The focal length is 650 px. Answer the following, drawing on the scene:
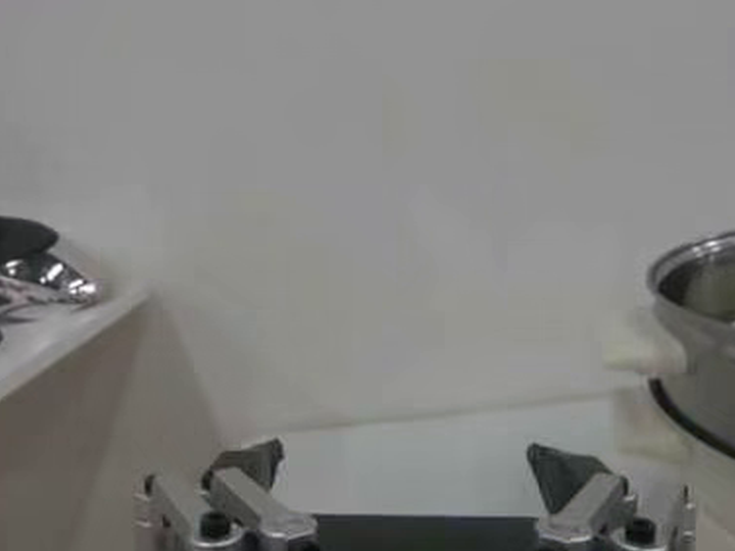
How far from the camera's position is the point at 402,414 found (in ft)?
2.454

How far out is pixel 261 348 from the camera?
2.442 feet

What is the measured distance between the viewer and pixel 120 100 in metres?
0.695

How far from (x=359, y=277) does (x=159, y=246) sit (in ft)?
0.739

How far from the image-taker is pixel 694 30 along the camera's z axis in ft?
2.083

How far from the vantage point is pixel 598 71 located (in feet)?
2.132

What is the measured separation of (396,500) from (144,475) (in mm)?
360

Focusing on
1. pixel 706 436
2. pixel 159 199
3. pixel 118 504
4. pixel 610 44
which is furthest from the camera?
pixel 118 504

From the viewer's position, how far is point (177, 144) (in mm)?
700

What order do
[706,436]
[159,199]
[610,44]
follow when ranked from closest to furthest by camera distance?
[706,436] → [610,44] → [159,199]

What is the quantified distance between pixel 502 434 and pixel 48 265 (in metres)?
0.502

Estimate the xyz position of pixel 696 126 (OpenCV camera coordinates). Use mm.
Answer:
(335, -151, 653)

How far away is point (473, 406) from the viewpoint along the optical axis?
0.738 metres

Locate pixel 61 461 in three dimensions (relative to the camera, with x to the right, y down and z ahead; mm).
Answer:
(-379, 231, 798)

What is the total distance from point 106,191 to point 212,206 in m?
0.119

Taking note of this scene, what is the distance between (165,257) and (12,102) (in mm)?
227

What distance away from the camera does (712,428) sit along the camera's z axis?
34.0cm

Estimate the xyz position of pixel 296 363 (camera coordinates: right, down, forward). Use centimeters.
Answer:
(-8.1, 10.2, 74.4)

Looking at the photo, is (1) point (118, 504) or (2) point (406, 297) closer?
(2) point (406, 297)

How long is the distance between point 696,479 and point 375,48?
19.44 inches

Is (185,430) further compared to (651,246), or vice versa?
(185,430)

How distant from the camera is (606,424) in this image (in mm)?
667

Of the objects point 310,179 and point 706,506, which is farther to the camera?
point 310,179
